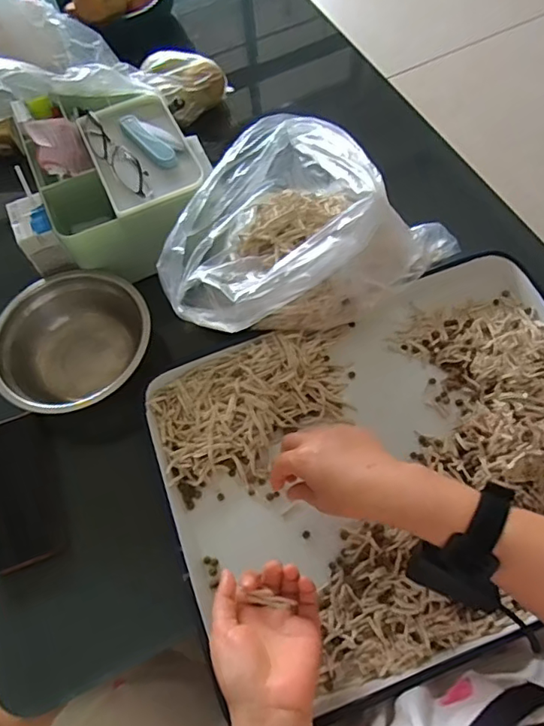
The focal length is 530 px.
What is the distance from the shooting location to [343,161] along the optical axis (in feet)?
1.533

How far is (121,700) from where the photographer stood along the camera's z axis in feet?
1.627

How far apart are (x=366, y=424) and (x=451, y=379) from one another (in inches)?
4.13

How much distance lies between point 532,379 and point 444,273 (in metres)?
0.157

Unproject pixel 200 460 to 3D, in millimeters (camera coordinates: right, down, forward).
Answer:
(-73, 99, 533)

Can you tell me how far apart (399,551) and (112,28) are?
0.899m

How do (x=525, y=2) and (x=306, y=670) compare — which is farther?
(x=525, y=2)

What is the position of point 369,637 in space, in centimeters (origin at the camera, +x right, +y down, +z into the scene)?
(8.4, 23.8, 45.6)

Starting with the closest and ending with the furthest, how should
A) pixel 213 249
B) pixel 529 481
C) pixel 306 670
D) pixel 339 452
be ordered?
pixel 306 670 < pixel 339 452 < pixel 529 481 < pixel 213 249

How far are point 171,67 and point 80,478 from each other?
57.1 centimetres

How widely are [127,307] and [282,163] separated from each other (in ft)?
0.794

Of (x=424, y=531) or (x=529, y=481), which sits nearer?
(x=424, y=531)

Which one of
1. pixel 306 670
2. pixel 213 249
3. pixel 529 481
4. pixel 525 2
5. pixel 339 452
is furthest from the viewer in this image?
pixel 525 2

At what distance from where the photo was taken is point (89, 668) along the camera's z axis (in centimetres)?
49.0

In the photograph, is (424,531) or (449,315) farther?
(449,315)

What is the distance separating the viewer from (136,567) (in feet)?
1.854

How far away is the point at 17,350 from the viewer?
1.892 ft

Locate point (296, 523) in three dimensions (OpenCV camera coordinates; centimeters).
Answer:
(2.4, 15.6, 51.2)

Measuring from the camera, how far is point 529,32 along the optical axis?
1.355m

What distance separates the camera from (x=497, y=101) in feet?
4.297

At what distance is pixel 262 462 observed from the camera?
1.756 feet

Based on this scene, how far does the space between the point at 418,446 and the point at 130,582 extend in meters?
0.333

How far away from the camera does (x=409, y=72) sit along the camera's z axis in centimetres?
138.3
